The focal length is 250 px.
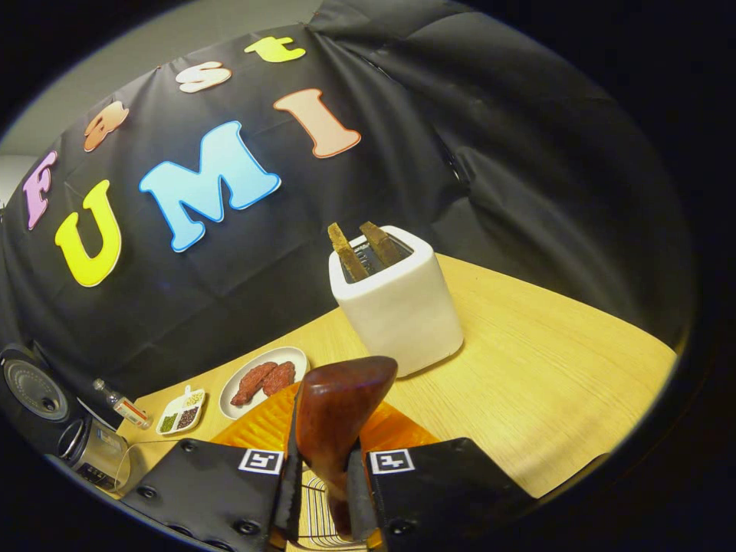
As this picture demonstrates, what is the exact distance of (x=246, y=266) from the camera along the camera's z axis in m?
0.581

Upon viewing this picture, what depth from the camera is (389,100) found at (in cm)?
61.3

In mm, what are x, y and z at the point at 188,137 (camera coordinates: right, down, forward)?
(-487, -467, 453)

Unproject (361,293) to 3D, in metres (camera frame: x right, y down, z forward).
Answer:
(-0.006, 0.019, 0.240)

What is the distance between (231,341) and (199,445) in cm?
64.8

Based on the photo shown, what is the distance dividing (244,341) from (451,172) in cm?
85.8

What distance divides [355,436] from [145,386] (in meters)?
0.926

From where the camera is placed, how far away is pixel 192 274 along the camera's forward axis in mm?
527

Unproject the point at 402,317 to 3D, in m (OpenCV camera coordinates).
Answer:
(0.037, 0.050, 0.256)

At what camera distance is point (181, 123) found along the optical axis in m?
0.429

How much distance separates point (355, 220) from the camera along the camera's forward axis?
2.202 ft

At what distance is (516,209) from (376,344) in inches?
23.61

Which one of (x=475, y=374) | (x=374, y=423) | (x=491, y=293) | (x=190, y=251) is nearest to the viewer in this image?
(x=374, y=423)

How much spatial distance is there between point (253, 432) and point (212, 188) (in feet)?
2.160

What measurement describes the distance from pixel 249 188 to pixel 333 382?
0.640 m

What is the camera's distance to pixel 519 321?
30.6 cm

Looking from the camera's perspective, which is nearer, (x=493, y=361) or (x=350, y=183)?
(x=493, y=361)

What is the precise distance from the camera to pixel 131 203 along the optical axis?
416 millimetres

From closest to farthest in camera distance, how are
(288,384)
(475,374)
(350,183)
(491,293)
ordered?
(475,374)
(288,384)
(491,293)
(350,183)

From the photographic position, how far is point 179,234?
0.498 metres

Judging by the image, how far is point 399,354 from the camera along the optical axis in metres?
0.275

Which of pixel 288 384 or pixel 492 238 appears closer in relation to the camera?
pixel 288 384

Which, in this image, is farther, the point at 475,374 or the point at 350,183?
the point at 350,183
